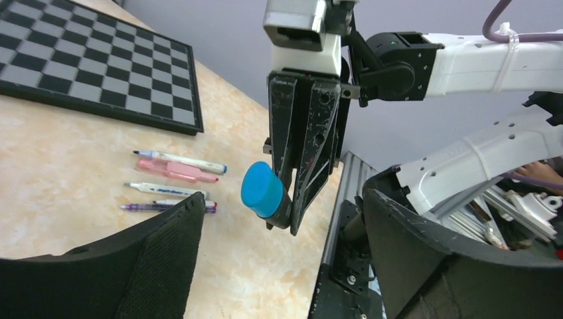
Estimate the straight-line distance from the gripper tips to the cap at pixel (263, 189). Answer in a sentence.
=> Distance is 0.6 inches.
